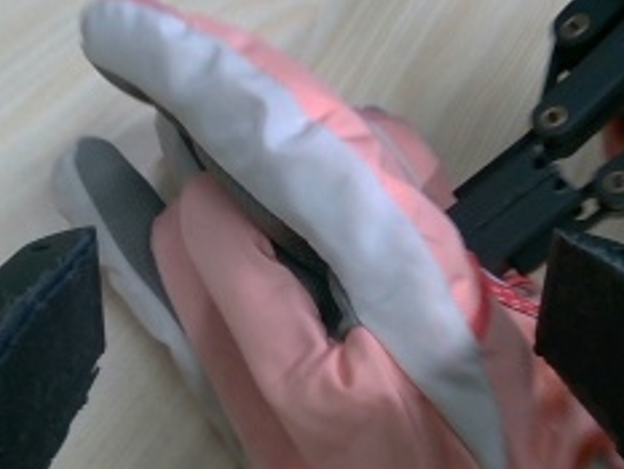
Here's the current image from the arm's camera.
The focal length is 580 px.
which is deeper the glove near column 333, row 347 or point column 9, row 22 -> point column 9, row 22
Depth-wise, how much farther is point column 520, row 52 than point column 172, row 376? I need it in centimetres. -> 11.2 centimeters behind.
How far off is point column 309, row 234 from whoever took this picture? I need it in centimetres. -> About 11.5 centimeters from the camera.
Give me the range from the camera to point column 261, row 22. I need it in centimetres. -> Looks like 24.8 centimeters.
What's the camera depth reading for point column 502, row 242? I need it in centimetres. -> 13.9 centimeters, roughly.
